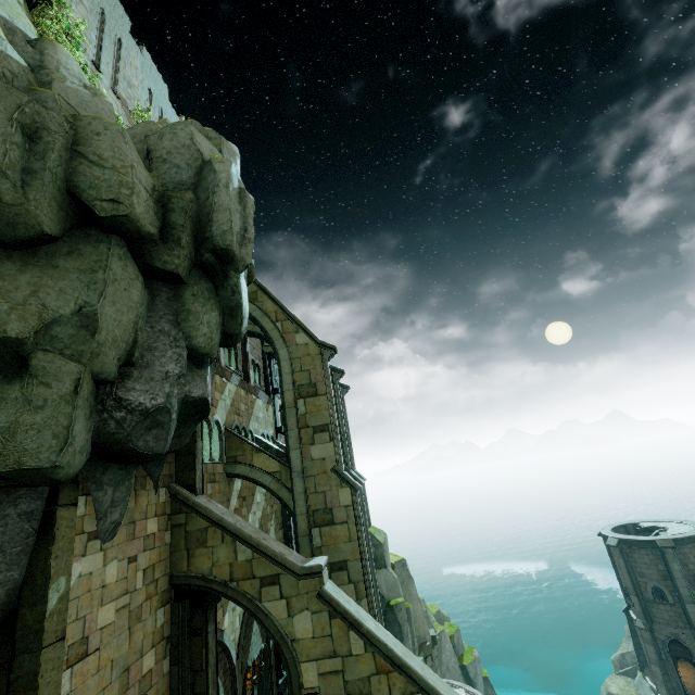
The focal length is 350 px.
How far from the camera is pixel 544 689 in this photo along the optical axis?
40.3m

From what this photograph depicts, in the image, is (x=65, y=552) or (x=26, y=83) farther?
(x=26, y=83)

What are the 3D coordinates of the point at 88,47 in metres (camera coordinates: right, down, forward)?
(-9.77, -11.33, 13.11)

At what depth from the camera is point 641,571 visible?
85.4 ft

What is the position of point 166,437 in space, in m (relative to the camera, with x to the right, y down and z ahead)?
(-4.64, 2.30, 8.91)

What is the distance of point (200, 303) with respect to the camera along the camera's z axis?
10078 mm

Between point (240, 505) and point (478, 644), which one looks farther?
point (478, 644)

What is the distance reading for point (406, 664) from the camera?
904 centimetres

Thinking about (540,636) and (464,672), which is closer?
(464,672)

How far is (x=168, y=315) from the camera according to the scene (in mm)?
9633

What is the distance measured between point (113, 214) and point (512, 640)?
70941mm

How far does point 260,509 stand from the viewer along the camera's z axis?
1856 centimetres

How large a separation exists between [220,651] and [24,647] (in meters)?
8.09

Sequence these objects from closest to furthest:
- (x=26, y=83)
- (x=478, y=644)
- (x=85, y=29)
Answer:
(x=26, y=83), (x=85, y=29), (x=478, y=644)

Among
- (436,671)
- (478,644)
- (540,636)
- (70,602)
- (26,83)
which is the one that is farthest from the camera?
(540,636)

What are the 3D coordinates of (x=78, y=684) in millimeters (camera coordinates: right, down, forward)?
(-5320, 6675, 6879)

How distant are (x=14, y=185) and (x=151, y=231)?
2550mm

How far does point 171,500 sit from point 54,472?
16.0ft

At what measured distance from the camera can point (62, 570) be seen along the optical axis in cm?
702

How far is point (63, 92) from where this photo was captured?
8.68 metres

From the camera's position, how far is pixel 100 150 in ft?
26.2

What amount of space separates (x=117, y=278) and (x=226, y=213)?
375 cm

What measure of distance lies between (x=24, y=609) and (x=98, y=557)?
1.38 metres
